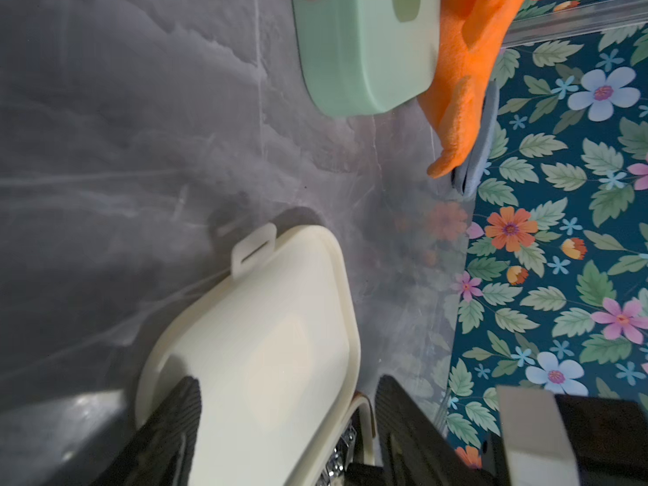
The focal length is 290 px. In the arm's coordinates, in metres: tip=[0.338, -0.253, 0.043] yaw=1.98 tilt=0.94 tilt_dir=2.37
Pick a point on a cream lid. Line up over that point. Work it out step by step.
Cream lid: at (264, 324)
Where the gripper would land: (235, 357)
Gap right in the image: about 0.016 m
Gap up in the image: about 0.006 m
Image right, in the arm's axes = (cos(yaw), sin(yaw)) = (cos(1.98), sin(1.98)) = (-0.398, 0.917)
Image up, in the arm's axes = (-sin(yaw), cos(yaw)) = (-0.917, -0.398)
Move = gap right * image right + gap up * image up = 0.016 * (-0.398, 0.917) + 0.006 * (-0.917, -0.398) = (-0.012, 0.012) m
Target = tip + move = (0.338, -0.253) + (-0.012, 0.012) = (0.326, -0.241) m
Distance to move = sqrt((-0.012)^2 + 0.012^2) = 0.017 m
Lined up before the move (within 0.02 m)? 0.017 < 0.02, so yes
